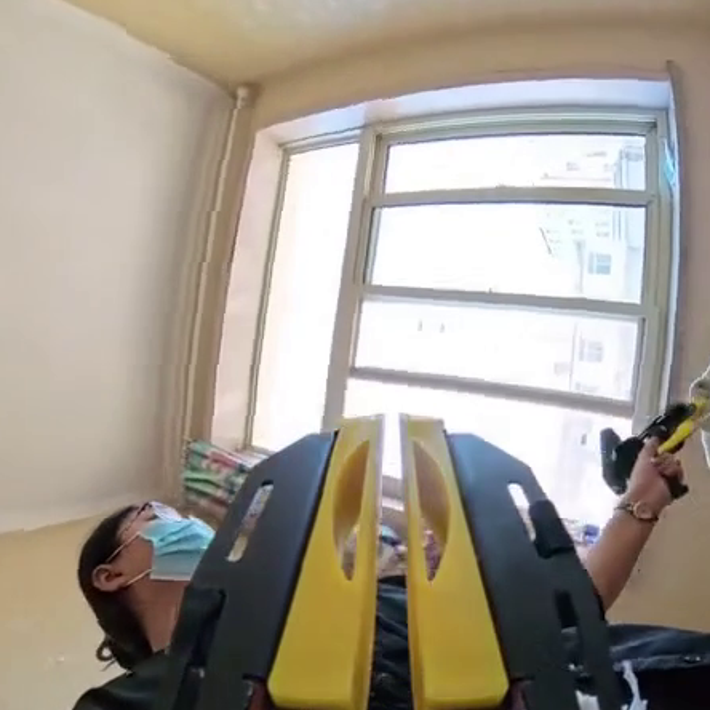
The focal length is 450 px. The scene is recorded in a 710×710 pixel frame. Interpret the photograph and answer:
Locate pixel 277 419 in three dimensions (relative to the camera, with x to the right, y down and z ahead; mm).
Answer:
(-449, 363, 2534)

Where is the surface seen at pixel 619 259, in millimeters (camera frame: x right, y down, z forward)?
(1088, -431, 1670)

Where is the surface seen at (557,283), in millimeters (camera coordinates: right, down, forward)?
(856, -325, 1802)

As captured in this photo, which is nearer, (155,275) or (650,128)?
(650,128)

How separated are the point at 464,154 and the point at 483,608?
232.3 centimetres

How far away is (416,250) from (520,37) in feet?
3.718

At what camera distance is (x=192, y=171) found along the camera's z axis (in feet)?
7.794

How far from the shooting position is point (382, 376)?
2195 mm

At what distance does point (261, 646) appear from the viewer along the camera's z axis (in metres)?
0.059

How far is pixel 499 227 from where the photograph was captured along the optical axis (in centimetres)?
196.0

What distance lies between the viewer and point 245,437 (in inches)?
103.06

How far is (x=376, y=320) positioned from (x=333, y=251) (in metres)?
0.473

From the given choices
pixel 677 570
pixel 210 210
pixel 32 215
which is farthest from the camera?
pixel 210 210

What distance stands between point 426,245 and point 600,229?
0.812 meters

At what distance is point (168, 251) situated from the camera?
7.688 feet

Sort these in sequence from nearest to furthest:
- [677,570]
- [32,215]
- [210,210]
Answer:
[677,570], [32,215], [210,210]

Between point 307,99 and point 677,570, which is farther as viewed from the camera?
point 307,99

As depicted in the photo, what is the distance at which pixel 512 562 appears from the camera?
7.2 centimetres

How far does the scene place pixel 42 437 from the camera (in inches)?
73.62

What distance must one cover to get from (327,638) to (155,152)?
103.49 inches

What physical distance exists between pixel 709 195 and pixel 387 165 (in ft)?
5.052

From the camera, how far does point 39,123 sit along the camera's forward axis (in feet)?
5.460
